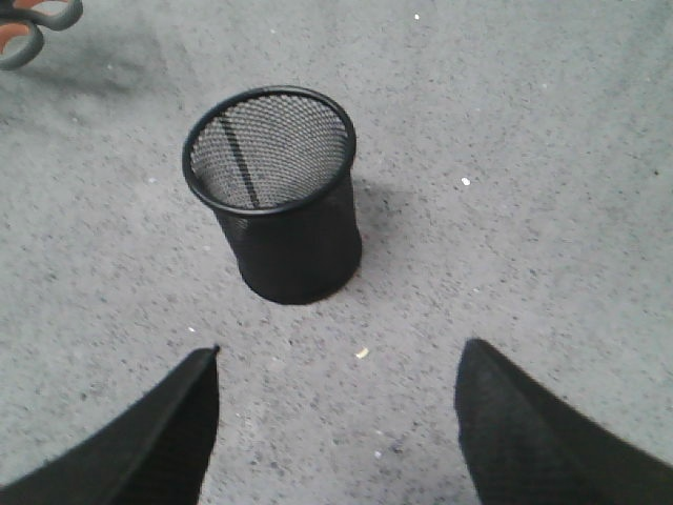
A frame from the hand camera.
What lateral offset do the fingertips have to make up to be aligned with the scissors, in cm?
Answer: left 23.3 cm
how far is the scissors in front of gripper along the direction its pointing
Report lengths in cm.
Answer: 32.1 cm
